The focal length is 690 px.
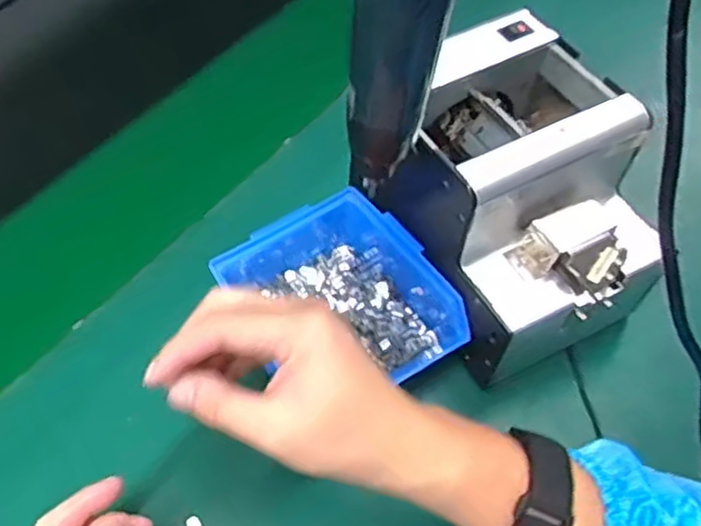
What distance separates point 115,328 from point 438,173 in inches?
10.08

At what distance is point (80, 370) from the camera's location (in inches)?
18.77

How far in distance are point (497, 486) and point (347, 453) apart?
7.6cm

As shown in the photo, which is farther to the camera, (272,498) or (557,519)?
(272,498)

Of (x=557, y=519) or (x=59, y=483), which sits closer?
(x=557, y=519)

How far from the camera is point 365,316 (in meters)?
0.49

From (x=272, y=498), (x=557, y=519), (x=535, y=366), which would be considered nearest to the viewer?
(x=557, y=519)

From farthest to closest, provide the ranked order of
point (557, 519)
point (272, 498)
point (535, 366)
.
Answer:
1. point (535, 366)
2. point (272, 498)
3. point (557, 519)

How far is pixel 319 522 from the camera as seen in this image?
0.42m

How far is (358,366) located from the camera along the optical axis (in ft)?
1.08

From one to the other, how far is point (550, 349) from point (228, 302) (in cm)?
24.3

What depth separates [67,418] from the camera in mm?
470

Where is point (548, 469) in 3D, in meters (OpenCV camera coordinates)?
(0.096, 0.104, 0.361)

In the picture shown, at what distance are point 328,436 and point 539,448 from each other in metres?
0.12

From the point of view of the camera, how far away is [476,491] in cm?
34.1

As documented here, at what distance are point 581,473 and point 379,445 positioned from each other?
0.381ft

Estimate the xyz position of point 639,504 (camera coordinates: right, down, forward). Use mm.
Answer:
(137, 118, 358)

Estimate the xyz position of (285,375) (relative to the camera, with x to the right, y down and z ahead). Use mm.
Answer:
(-31, 53, 318)

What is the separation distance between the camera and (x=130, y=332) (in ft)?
1.62

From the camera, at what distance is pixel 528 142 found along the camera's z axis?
43.5cm

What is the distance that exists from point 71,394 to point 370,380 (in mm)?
257

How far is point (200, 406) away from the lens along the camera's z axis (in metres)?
0.33
